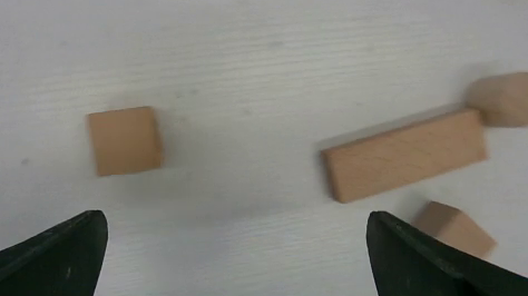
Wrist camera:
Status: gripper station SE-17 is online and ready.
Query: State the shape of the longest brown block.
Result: It is a long rectangular bar.
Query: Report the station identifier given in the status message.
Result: The station identifier is SE-17.
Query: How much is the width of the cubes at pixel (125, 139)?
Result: About 3.3 cm across.
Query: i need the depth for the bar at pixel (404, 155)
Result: Estimated at 25.3 cm.
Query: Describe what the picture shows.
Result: Several brown blocks lie on a pale grey surface, with two dark gripper fingers reaching in from the bottom corners.
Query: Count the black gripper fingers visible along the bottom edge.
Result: Two fingers.
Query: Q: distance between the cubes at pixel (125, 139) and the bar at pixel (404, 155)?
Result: I'd say 15.6 cm.
